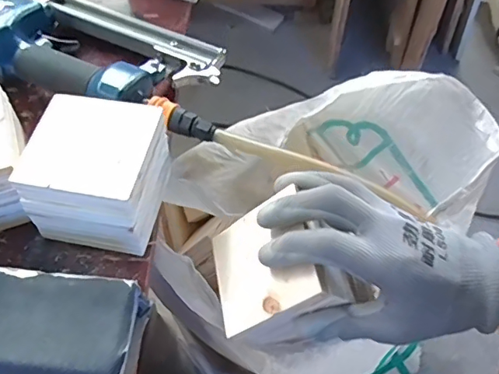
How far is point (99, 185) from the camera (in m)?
0.36
